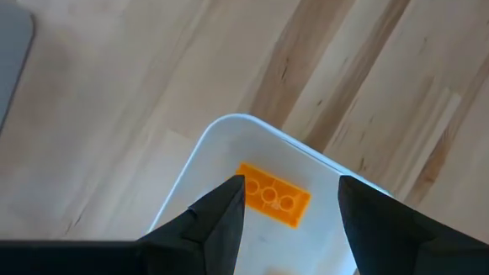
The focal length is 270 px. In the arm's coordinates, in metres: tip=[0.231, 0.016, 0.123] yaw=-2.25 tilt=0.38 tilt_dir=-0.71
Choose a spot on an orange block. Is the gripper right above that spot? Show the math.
Orange block: at (278, 198)
Going straight down, the gripper lands at: (281, 167)
Error right in the image ≈ -0.004 m
Error up in the image ≈ -0.025 m
Image right, in the arm's axes = (cos(yaw), sin(yaw)) = (cos(-2.25), sin(-2.25)) = (-0.628, -0.778)
Image up, in the arm's axes = (-sin(yaw), cos(yaw)) = (0.778, -0.628)
Move = error right × image right + error up × image up = -0.004 × (-0.628, -0.778) + (-0.025) × (0.778, -0.628) = (-0.017, 0.019) m
Goal = tip + move = (0.231, 0.016) + (-0.017, 0.019) = (0.214, 0.035) m
Distance to move = √((-0.017)² + 0.019²) = 0.025 m
Lined up (within 0.02 m)? 0.025 ≥ 0.02, so no
